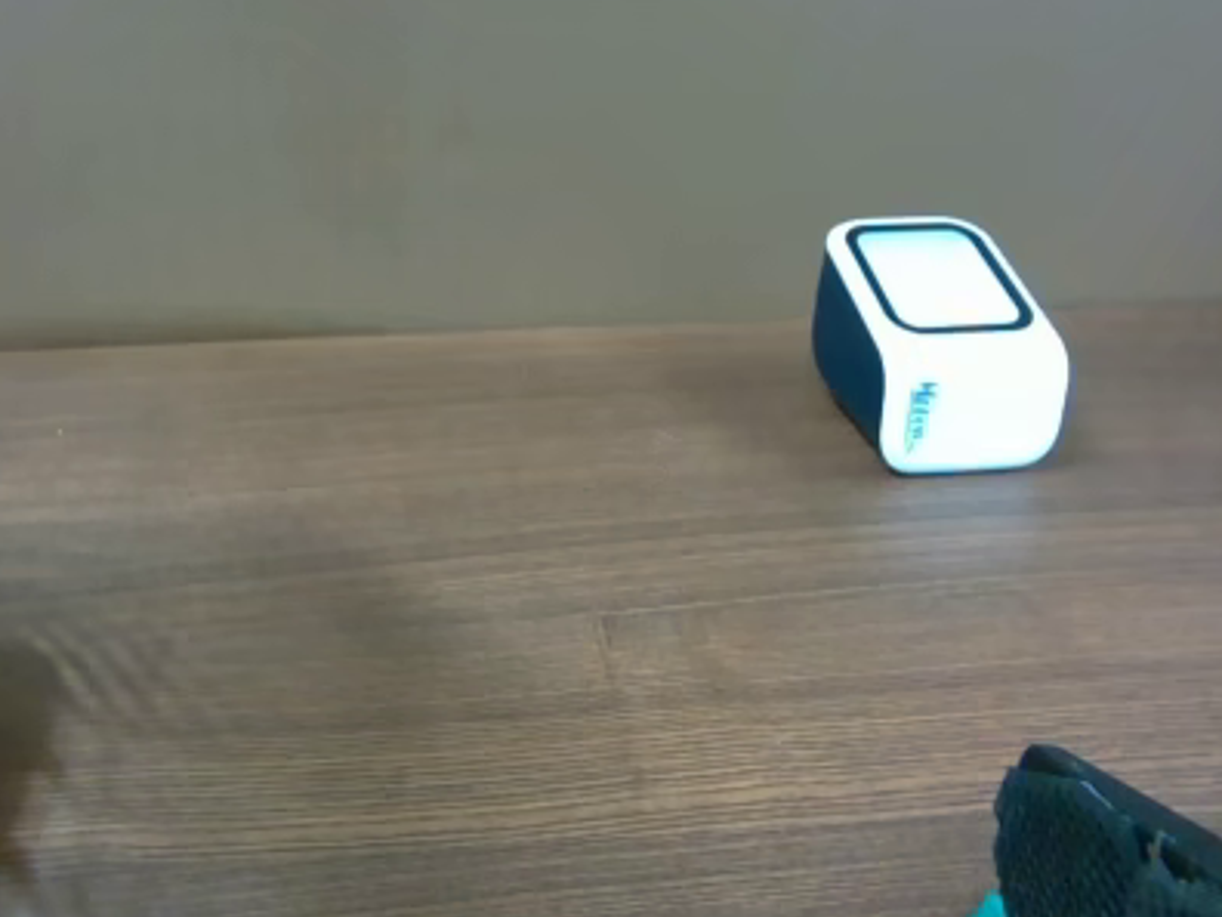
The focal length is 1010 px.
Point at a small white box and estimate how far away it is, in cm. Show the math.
Pixel: (939, 356)
Edges: (813, 344), (1063, 344)
Size in the image = 1063 - 813 = 250 px
Physical size ≈ 12.0 cm
Distance from the camera = focal length · physical size / size in the image = 1010 · 12.0 / 250 = 48.5 cm
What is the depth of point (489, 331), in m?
0.626
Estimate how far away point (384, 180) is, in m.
0.586
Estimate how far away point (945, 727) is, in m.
0.335
